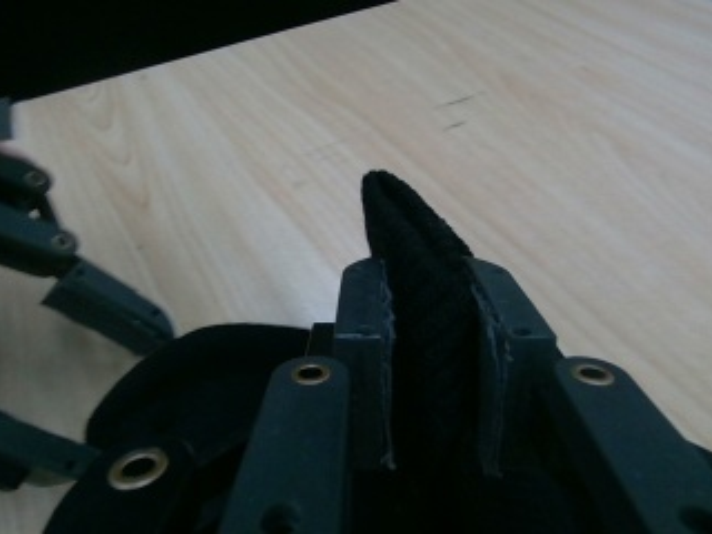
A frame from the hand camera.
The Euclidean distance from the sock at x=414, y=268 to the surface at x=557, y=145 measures 0.204m.
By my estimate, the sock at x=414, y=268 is 0.097m from the camera.
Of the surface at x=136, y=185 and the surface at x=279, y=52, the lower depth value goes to the surface at x=136, y=185.
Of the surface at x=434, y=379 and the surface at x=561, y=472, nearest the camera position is the surface at x=561, y=472.
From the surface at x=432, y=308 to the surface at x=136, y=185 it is 0.211m.
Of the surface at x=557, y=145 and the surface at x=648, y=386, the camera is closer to the surface at x=648, y=386.
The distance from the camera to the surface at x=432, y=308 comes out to 0.090m.
